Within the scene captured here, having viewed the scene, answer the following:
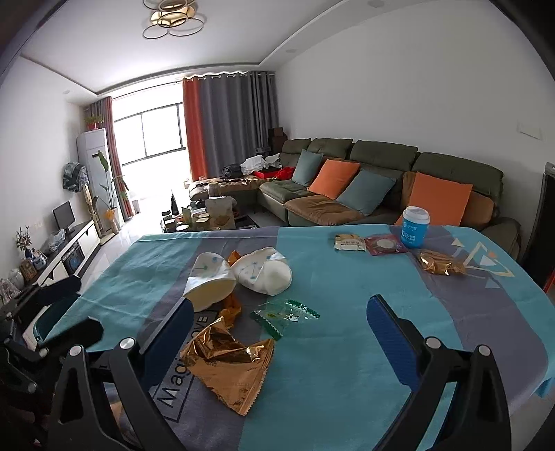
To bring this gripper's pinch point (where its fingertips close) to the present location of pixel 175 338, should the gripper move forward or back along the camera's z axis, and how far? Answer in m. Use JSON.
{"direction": "back", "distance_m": 0.050}

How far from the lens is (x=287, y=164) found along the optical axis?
2.788 m

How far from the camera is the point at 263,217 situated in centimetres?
236.6

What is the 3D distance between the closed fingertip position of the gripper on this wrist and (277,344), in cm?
11.9

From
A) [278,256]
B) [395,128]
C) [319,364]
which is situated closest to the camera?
[319,364]

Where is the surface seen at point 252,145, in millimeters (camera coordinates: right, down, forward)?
(-509, -1724, 3604)

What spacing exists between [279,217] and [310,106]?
1.801m

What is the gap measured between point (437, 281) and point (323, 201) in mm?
1488

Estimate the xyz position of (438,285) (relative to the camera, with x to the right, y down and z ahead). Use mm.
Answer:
(251, 72, 263)

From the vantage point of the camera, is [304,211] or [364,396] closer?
[364,396]

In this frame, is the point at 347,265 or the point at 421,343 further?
the point at 347,265

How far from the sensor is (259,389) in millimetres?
160

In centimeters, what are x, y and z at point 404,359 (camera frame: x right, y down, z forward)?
(4.8, 4.6, 6.2)

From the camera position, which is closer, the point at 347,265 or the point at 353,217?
the point at 347,265

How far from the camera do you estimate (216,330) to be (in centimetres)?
19.6

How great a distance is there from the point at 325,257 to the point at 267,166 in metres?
2.813

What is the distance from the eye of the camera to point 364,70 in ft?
5.030

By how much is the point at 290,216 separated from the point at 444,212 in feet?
4.014

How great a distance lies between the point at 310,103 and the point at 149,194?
3352 millimetres

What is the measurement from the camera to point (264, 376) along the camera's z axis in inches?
6.67

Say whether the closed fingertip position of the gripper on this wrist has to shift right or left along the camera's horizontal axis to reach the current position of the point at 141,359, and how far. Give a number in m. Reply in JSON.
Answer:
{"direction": "left", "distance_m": 0.051}

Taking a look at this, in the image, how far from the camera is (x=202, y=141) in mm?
3203

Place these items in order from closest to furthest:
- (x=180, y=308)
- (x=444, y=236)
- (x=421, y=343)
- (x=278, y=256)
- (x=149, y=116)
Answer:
(x=421, y=343), (x=180, y=308), (x=278, y=256), (x=444, y=236), (x=149, y=116)

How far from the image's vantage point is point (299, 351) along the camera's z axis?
0.207m

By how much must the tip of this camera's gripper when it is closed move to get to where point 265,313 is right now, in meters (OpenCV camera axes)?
(-0.019, 0.057, 0.132)

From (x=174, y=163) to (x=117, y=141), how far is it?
51.96 inches

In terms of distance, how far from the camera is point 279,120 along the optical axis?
11.621 ft
